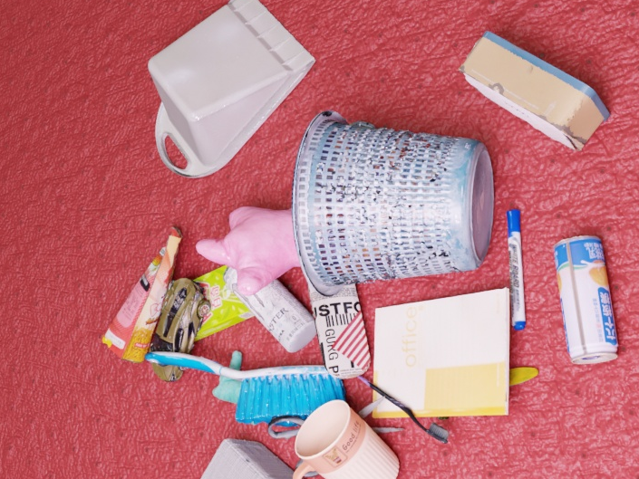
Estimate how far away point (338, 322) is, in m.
1.055
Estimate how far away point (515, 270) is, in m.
0.979
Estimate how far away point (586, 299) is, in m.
0.890
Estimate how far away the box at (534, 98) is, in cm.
97.3
